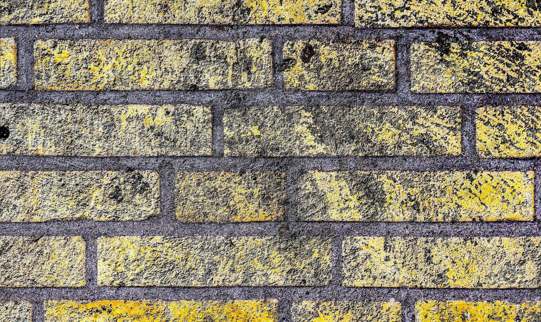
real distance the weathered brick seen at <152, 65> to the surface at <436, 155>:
279 mm.
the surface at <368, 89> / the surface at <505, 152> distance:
141 mm.
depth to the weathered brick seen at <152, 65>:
348 mm.
